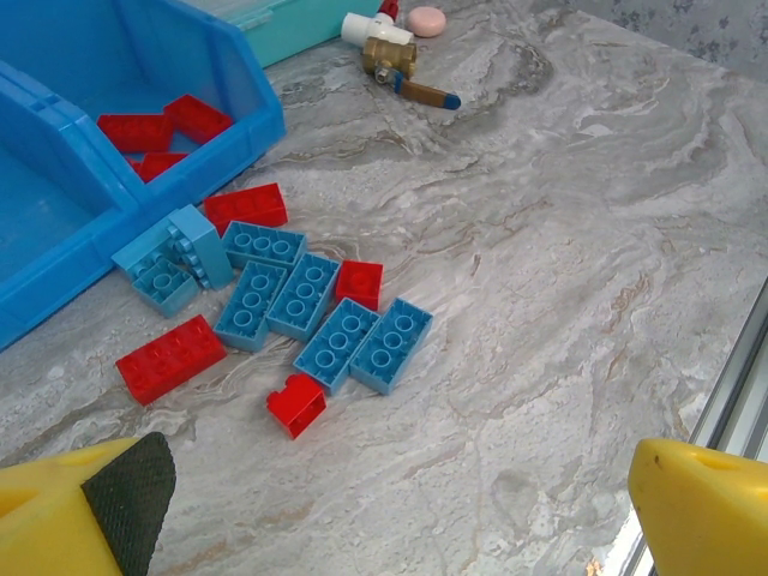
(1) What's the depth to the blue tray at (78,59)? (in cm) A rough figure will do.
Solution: Somewhere near 47 cm.
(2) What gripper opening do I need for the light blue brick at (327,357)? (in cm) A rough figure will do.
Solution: It measures about 3 cm.
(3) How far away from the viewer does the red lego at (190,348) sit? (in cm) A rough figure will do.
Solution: The red lego at (190,348) sits about 32 cm away.
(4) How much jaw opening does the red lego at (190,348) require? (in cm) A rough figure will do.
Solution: My estimate is 4 cm.
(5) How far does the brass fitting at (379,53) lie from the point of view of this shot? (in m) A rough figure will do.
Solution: The brass fitting at (379,53) sits about 0.52 m away.
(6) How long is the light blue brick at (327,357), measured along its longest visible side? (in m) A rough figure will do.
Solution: Somewhere around 0.06 m.
